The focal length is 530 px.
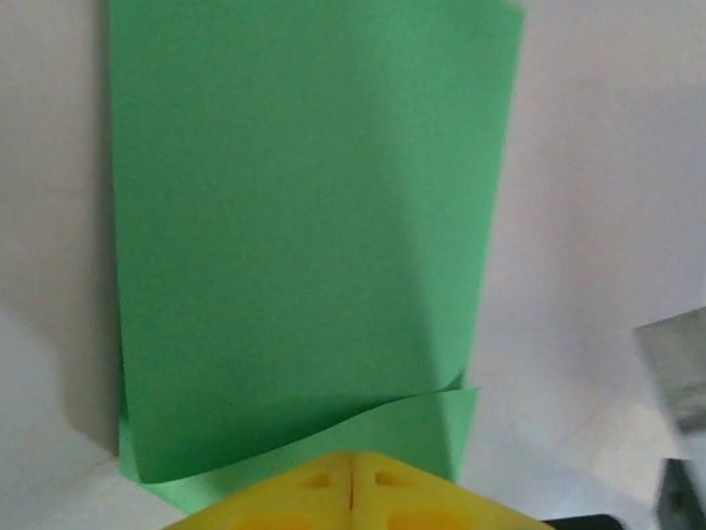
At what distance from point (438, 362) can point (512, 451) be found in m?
0.060

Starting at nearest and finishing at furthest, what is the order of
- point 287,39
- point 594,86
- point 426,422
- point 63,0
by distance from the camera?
point 63,0 < point 287,39 < point 426,422 < point 594,86

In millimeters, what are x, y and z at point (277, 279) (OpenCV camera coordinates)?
(-15, 3, 107)

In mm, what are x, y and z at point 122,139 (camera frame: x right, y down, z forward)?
(-37, -20, 84)

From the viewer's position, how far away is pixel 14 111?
74 mm

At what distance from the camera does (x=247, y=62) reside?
95 millimetres

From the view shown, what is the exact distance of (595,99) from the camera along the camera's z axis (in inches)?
6.68

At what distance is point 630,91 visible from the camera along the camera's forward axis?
0.183 metres

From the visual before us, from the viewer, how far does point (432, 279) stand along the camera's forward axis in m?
0.136

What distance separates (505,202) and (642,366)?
0.457 ft

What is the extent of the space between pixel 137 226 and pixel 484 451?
13.1 cm

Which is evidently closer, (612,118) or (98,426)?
(98,426)

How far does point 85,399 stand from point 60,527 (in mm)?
24

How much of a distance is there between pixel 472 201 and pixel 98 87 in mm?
93

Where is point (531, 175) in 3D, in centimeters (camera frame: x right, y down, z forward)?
(5.2, -2.6, 15.6)

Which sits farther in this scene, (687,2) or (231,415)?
(687,2)

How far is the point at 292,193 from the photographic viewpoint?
0.346ft

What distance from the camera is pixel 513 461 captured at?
0.181 metres

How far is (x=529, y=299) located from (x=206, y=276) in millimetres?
110

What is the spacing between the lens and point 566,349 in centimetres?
18.9

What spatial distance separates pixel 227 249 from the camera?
9.8cm

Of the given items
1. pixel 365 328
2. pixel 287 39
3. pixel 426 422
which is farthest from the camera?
pixel 426 422

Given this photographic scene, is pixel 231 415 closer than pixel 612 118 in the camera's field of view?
Yes
